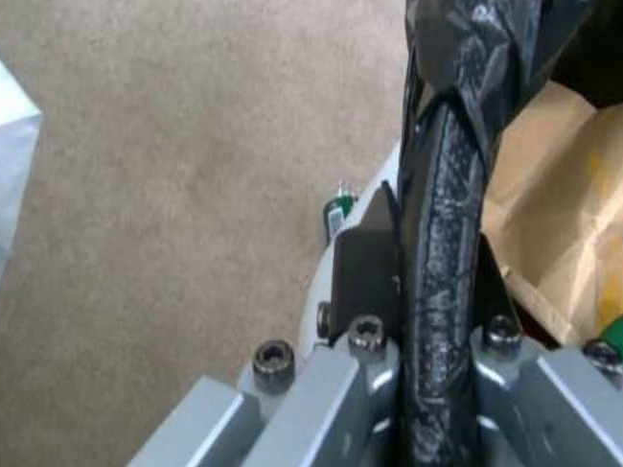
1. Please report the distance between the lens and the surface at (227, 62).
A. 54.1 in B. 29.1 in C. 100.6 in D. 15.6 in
B. 29.1 in
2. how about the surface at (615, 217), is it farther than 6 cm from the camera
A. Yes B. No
A. Yes
